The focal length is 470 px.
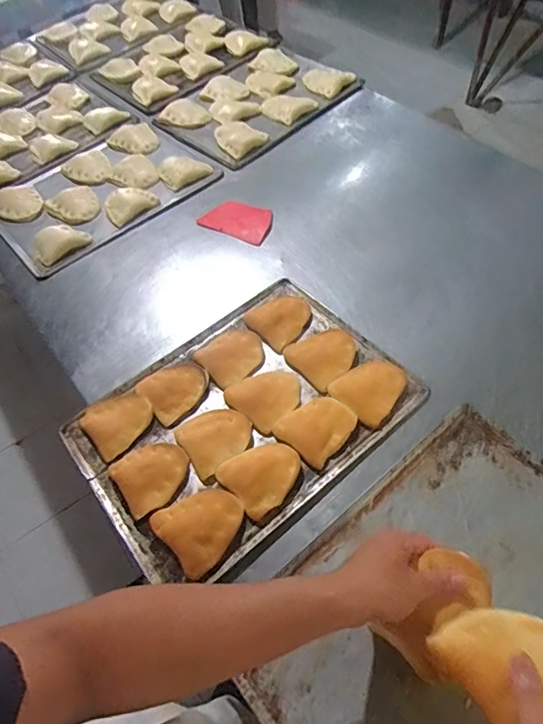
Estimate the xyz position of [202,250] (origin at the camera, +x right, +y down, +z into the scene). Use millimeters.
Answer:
(-132, -214, 906)

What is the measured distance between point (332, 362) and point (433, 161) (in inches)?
21.91

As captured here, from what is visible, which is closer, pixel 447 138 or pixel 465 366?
pixel 465 366

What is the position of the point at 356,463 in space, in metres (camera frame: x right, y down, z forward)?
(0.115, 0.137, 0.632)

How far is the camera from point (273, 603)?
391mm

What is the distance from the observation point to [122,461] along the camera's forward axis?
0.646 metres

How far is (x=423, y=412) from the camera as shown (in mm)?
667

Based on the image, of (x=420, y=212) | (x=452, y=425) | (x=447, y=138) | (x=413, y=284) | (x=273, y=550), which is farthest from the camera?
(x=447, y=138)

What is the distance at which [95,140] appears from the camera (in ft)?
3.848

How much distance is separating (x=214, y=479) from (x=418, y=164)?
0.776 m

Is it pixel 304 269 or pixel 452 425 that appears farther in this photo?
pixel 304 269

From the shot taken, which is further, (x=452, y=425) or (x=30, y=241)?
(x=30, y=241)

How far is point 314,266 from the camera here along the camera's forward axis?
33.92 inches

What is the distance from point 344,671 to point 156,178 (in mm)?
979

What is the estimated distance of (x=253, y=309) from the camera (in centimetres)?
78.5

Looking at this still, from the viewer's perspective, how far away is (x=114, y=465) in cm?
65.0

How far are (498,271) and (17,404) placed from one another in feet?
5.277

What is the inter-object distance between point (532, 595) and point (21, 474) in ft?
5.220

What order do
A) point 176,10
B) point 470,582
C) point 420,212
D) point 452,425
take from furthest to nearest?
point 176,10
point 420,212
point 452,425
point 470,582

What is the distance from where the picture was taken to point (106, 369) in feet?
2.554

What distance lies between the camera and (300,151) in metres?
1.080

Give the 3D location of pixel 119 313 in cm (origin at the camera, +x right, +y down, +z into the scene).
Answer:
(-26.8, -8.5, 82.6)

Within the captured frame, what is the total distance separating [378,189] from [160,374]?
1.935 feet
